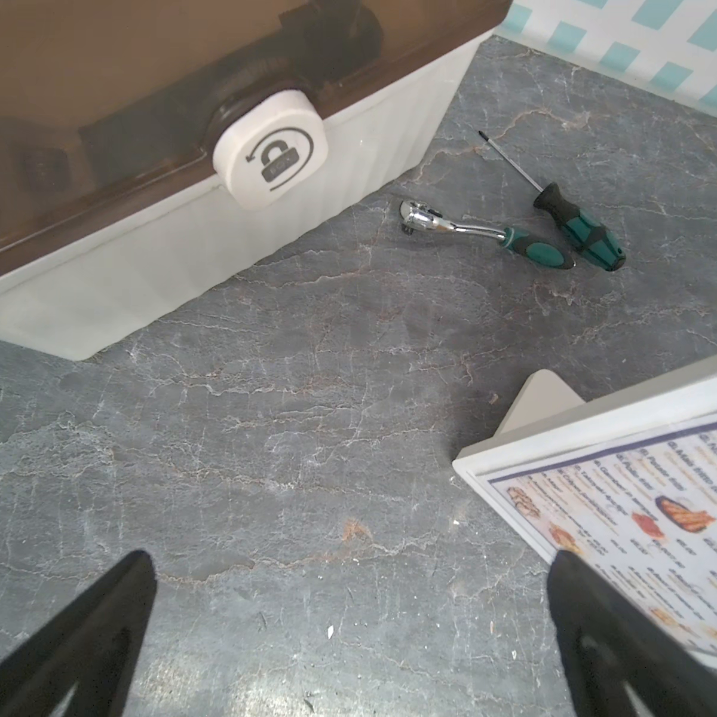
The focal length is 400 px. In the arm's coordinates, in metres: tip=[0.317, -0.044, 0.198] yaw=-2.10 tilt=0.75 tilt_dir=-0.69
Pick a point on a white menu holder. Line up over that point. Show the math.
White menu holder: at (674, 479)
Going straight down, the gripper lands at: (305, 502)
Error right in the picture ≈ 0.147 m
Error up in the picture ≈ 0.018 m
Picture right, in the arm's axes = (cos(yaw), sin(yaw)) = (cos(-2.10), sin(-2.10)) = (-0.505, -0.863)
Picture up, in the arm's axes = (-sin(yaw), cos(yaw)) = (0.863, -0.505)
Move = error right × picture right + error up × picture up = 0.147 × (-0.505, -0.863) + 0.018 × (0.863, -0.505) = (-0.059, -0.136) m
Target = tip + move = (0.317, -0.044) + (-0.059, -0.136) = (0.258, -0.180) m
Distance to move = √((-0.059)² + (-0.136)²) = 0.148 m
Lined up to begin with (within 0.02 m)? 0.148 ≥ 0.02, so no
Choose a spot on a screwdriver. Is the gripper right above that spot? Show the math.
Screwdriver: at (590, 237)
Going straight down, the gripper lands at: (305, 502)
Error right in the picture ≈ 0.228 m
Error up in the picture ≈ 0.193 m
Picture right, in the arm's axes = (cos(yaw), sin(yaw)) = (cos(-2.10), sin(-2.10)) = (-0.505, -0.863)
Picture up, in the arm's axes = (-sin(yaw), cos(yaw)) = (0.863, -0.505)
Move = error right × picture right + error up × picture up = 0.228 × (-0.505, -0.863) + 0.193 × (0.863, -0.505) = (0.051, -0.294) m
Target = tip + move = (0.317, -0.044) + (0.051, -0.294) = (0.368, -0.338) m
Distance to move = √(0.051² + (-0.294)²) = 0.298 m
Lined up (within 0.02 m)? 0.298 ≥ 0.02, so no
